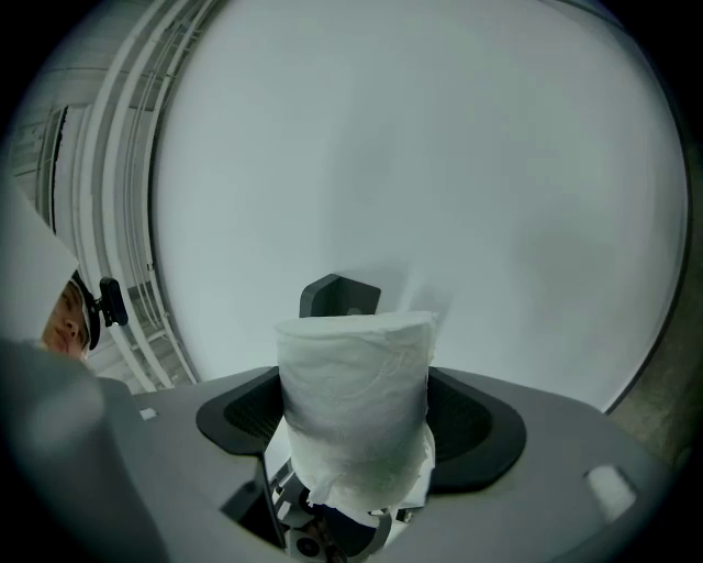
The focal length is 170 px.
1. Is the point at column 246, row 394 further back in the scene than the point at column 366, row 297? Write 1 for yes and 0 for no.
0
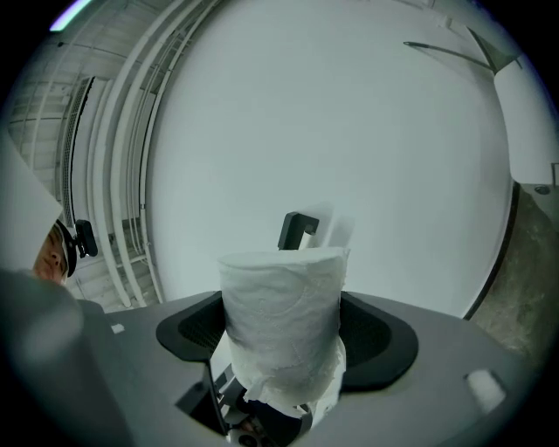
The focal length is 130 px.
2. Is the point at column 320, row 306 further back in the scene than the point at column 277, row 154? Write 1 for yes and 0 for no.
0
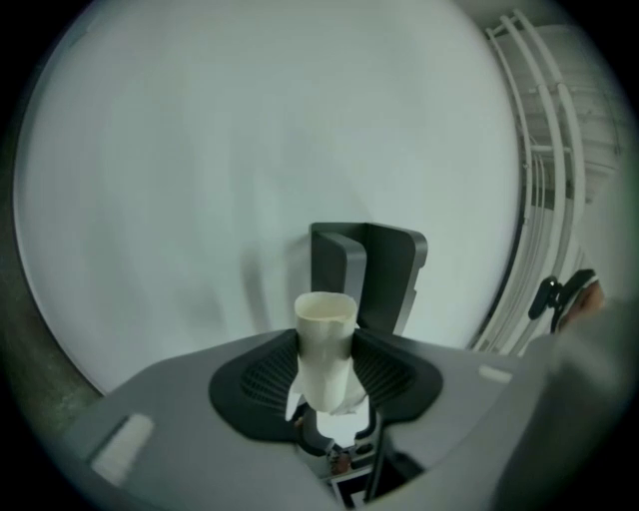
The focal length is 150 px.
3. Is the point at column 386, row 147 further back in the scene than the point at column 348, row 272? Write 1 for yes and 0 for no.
1
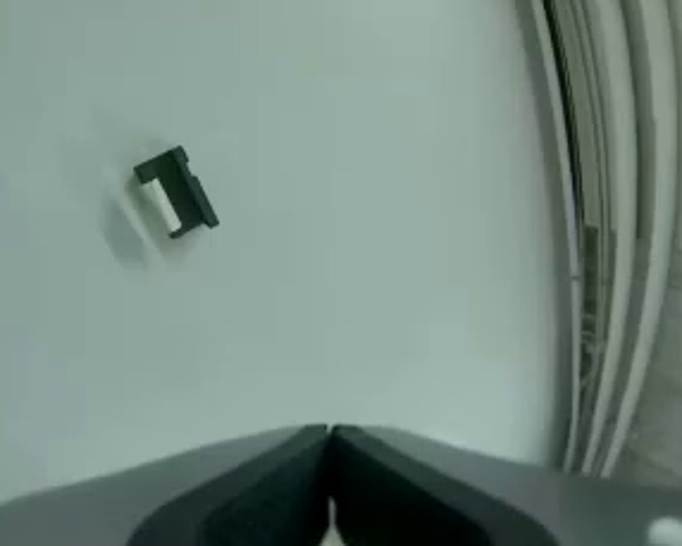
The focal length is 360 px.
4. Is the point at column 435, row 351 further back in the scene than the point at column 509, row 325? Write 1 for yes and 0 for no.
0
